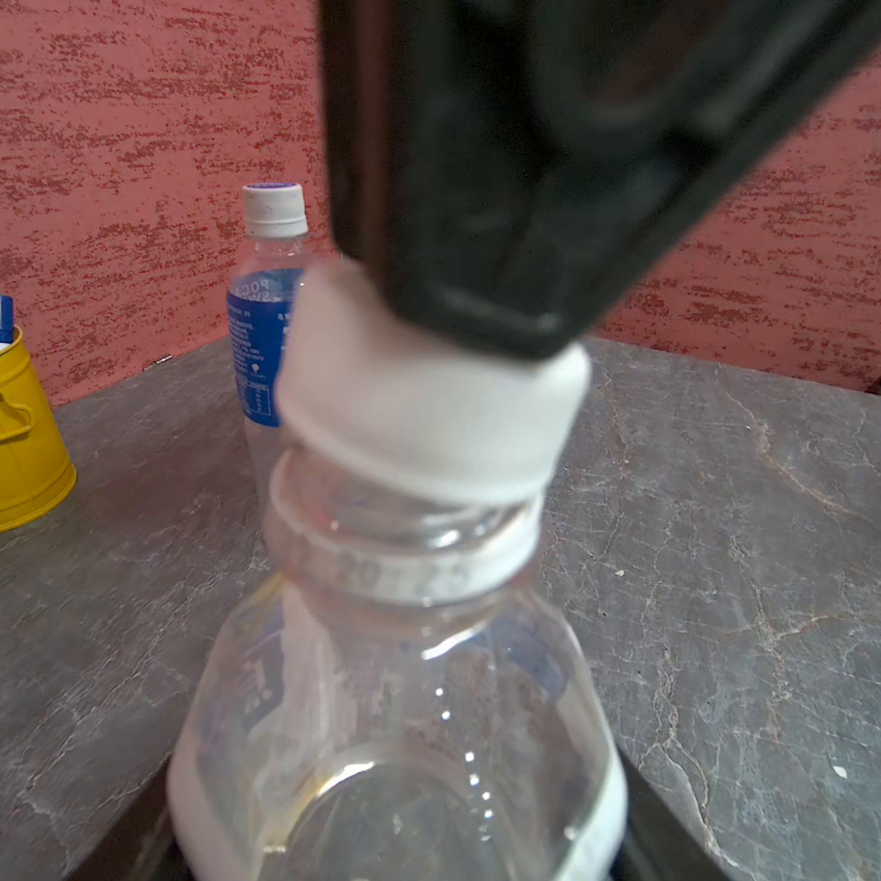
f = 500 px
Prompt: Moving the blue-labelled bottle at column 272, row 259 away from the photo's centre by pulling: which side is the puller on, right or left?
a) left
b) right
Response: a)

Prompt: If this photo were mirrored left to right, would the white cap at column 272, row 204 end up on the left half?
a) no
b) yes
Response: a)

